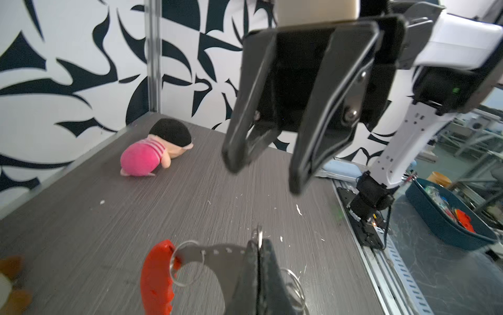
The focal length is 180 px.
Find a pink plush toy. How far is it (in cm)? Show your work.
Location: (168, 141)
Opposite edges: (144, 139), (167, 167)
Apparent span = sqrt((167 - 144)**2 + (167 - 139)**2) = 36 px
Real span ~ 8.7 cm
Distance = focal length * real span / apparent span = 180 * 8.7 / 36 = 43.5 cm
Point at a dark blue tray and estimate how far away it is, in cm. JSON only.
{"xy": [448, 231], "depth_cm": 56.1}
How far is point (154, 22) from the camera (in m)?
0.583
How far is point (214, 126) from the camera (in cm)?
77.6
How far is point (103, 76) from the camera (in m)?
0.472
